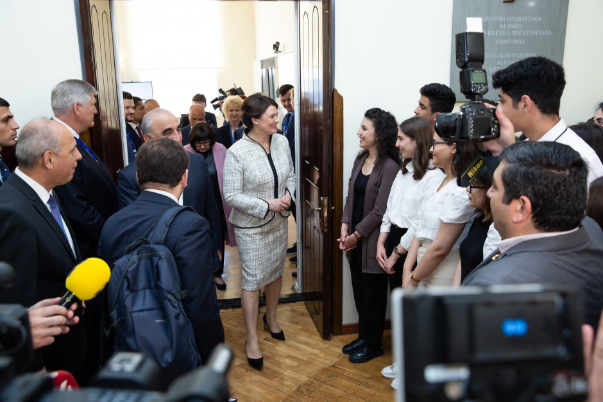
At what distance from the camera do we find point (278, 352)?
3.20 meters

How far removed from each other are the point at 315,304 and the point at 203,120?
9.48 feet

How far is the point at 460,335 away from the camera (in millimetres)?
675

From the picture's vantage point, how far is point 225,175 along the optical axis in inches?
118

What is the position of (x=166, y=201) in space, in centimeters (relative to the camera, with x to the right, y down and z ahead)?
(-53, 0, 177)

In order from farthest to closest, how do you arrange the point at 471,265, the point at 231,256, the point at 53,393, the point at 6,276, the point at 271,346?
the point at 231,256, the point at 271,346, the point at 471,265, the point at 6,276, the point at 53,393

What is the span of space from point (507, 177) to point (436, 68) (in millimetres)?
2222

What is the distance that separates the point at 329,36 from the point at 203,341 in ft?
6.64

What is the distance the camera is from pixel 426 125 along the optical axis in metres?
2.67

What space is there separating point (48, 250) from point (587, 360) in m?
1.79

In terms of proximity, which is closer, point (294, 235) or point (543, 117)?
point (543, 117)

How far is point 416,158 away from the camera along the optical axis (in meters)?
2.67

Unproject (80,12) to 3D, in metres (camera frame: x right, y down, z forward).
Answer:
(-1.35, -1.16, 2.79)

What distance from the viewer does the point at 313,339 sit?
11.1 ft

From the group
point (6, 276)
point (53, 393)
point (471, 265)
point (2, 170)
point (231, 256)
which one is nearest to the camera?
point (53, 393)

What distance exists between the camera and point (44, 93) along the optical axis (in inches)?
114

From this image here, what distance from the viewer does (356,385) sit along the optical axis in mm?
2783

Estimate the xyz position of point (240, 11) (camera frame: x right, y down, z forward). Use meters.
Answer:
(-1.44, -4.52, 10.82)

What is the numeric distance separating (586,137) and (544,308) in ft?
7.00

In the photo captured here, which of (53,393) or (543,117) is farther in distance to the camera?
(543,117)

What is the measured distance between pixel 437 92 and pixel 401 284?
1.28 meters

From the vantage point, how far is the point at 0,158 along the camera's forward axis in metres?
2.47

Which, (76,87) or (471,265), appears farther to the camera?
(76,87)
